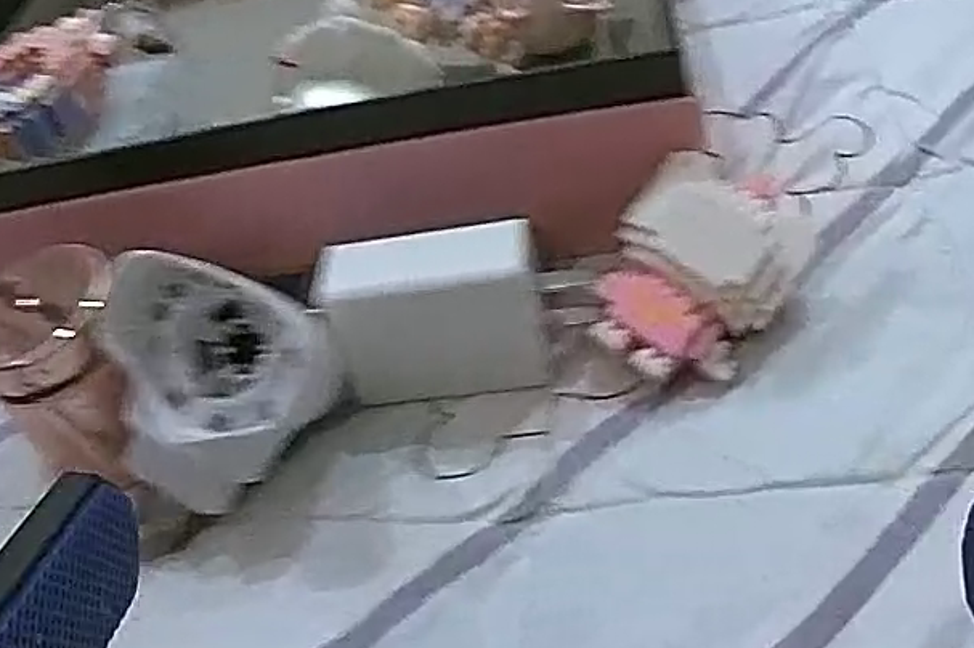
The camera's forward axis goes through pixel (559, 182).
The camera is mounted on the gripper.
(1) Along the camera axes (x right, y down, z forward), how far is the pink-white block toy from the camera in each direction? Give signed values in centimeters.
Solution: (3.7, 1.7, 22.6)
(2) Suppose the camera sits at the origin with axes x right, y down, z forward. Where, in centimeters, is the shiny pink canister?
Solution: (-11.6, 3.1, 21.4)
